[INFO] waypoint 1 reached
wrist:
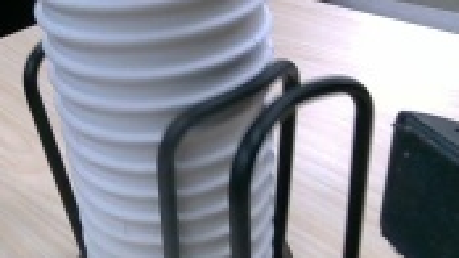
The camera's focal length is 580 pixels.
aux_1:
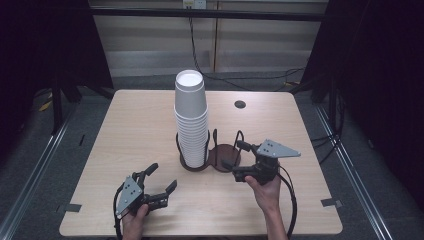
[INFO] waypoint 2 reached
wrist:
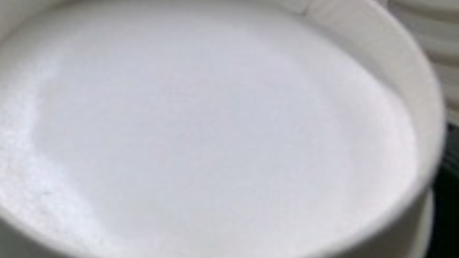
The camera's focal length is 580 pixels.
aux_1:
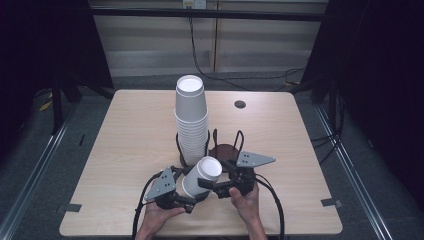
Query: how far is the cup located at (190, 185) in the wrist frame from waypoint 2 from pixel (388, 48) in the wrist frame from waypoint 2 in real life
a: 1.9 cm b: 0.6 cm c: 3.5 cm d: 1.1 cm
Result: c
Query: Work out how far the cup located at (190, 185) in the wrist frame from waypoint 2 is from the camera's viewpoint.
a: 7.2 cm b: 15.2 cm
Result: a
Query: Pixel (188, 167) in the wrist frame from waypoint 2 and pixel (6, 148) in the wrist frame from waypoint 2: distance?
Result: 2.3 cm.
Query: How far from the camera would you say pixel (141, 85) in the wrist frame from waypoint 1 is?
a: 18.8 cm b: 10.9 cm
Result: a
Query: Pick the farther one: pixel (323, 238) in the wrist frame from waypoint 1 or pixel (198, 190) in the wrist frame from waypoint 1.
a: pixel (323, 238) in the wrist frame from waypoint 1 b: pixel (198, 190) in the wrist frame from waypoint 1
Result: a
